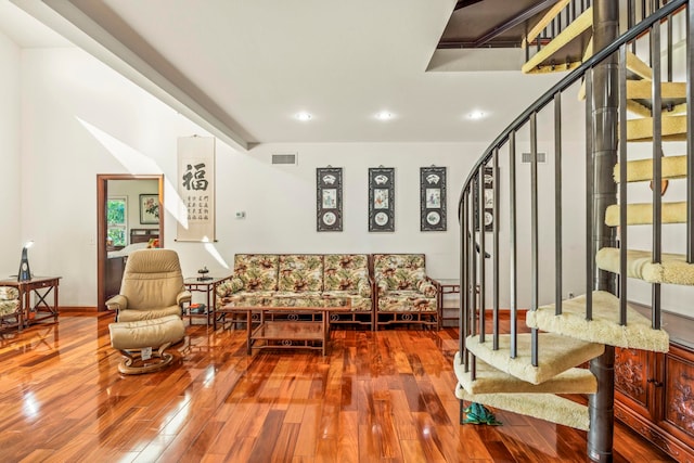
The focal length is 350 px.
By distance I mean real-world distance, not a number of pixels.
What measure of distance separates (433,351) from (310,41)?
3.08 metres

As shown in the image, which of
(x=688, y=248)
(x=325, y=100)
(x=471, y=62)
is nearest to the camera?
(x=688, y=248)

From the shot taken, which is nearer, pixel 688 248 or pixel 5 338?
pixel 688 248

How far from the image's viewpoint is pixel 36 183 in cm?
523

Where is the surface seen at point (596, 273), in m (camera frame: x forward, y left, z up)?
(1.87, -1.33, -0.22)

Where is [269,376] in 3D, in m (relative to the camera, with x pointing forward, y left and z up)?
(3.04, 0.67, -1.26)

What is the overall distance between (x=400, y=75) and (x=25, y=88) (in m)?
5.67

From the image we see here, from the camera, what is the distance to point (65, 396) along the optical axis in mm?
2672

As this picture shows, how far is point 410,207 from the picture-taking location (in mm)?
5316

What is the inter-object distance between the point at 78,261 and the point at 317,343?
4048 mm

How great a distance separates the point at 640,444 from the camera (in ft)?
6.88

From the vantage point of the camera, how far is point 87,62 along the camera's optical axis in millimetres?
5195

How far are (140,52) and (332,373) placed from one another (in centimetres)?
296

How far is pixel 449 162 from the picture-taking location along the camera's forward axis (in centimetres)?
529

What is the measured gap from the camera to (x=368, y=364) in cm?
331

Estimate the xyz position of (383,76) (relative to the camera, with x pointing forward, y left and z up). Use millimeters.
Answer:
(2977, -308, 1314)

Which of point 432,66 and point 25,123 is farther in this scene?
point 25,123

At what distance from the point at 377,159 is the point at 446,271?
6.47ft

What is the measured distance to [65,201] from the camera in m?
5.27

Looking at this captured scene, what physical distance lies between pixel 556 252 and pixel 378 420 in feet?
5.20

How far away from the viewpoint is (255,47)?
8.15 feet

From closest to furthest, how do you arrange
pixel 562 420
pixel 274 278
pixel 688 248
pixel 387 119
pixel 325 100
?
pixel 688 248, pixel 562 420, pixel 325 100, pixel 387 119, pixel 274 278

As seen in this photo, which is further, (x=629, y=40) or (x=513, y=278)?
(x=513, y=278)
